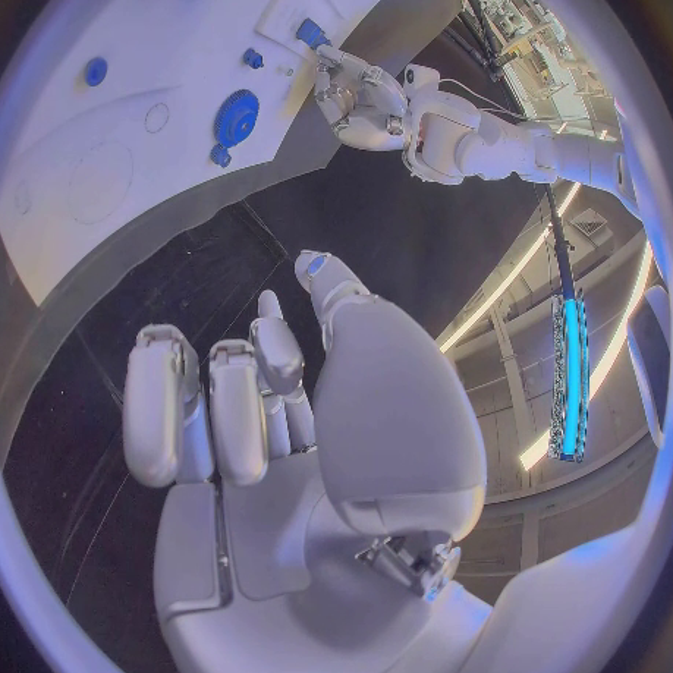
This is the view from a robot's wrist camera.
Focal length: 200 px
Distance (the point at x=477, y=270, the point at x=182, y=307) (inches): 63
Distance (the point at x=428, y=197, the point at x=230, y=327) (inches): 42
Distance (the point at x=156, y=289, the point at x=201, y=150) (inches): 24
farther from viewpoint the point at x=201, y=150 vs the point at x=477, y=270: point at x=477, y=270
the point at x=480, y=367 range from camera (inches): 97
